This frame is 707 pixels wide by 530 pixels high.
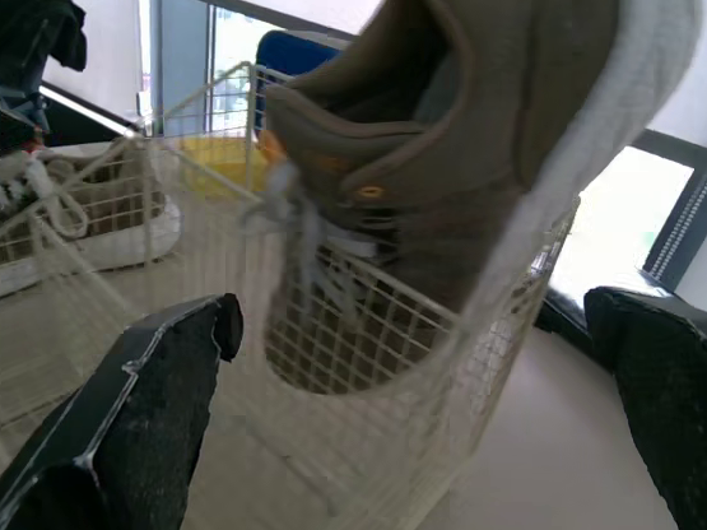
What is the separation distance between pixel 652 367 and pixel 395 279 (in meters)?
0.120

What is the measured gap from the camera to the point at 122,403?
0.063m

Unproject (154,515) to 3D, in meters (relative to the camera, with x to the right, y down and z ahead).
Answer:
(-0.027, 0.034, 0.069)

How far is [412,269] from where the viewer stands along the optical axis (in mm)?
194

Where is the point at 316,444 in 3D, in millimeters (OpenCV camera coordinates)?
(-28, 132, 370)

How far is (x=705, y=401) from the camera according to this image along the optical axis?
0.068 metres

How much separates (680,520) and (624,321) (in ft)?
0.104

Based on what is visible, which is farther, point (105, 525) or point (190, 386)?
point (190, 386)

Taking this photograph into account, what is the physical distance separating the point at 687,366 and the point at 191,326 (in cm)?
7.7

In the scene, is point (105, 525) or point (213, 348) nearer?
point (105, 525)

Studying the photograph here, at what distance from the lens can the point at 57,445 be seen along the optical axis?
5.9 centimetres

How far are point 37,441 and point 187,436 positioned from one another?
2.4 centimetres

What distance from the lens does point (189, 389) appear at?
82mm

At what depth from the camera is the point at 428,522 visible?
33.0 cm

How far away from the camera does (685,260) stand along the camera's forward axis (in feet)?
2.018

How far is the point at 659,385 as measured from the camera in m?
0.077

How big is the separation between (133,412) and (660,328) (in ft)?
0.258

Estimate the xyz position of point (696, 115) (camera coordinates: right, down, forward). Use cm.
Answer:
(40.0, -17.5, 56.5)

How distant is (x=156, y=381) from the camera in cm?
7.1
